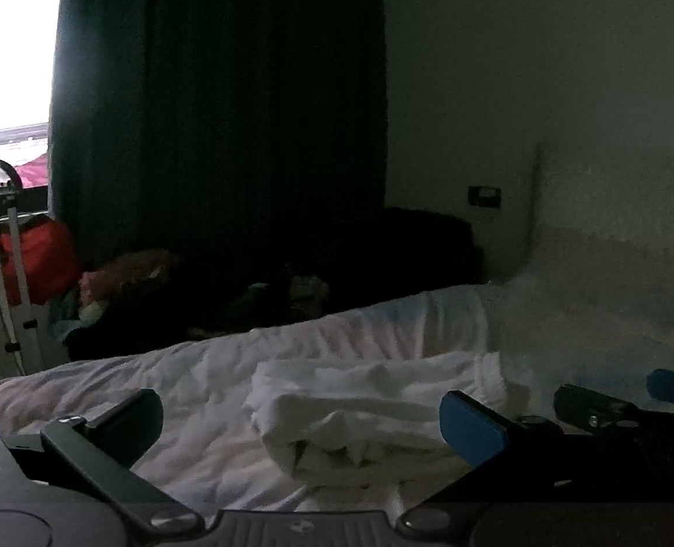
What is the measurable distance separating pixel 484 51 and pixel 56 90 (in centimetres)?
172.8

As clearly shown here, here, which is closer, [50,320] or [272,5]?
[50,320]

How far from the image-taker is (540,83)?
4.425 feet

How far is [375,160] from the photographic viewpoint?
2.262m

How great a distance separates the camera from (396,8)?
194.2 centimetres

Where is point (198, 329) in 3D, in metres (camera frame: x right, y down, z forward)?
(-0.434, 0.174, 1.308)

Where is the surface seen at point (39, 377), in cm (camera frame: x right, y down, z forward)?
(-54.4, 18.7, 64.3)

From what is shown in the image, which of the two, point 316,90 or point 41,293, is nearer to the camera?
point 41,293

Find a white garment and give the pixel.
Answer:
[357, 414]

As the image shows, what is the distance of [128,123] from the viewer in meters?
1.538

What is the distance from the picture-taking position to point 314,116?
2024 mm

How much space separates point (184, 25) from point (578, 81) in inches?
62.56

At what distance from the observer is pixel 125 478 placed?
2.69 inches

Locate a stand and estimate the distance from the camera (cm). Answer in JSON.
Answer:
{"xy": [20, 267], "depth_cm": 115.3}

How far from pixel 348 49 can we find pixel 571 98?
1229 mm

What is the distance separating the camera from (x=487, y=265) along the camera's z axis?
5.772 ft

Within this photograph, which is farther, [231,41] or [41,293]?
[231,41]

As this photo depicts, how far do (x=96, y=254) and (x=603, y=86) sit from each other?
1.965 m

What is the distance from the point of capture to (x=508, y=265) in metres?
1.644

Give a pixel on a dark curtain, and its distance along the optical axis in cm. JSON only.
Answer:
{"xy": [218, 89], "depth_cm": 173.0}

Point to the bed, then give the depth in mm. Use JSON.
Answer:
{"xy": [88, 384], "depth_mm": 661}
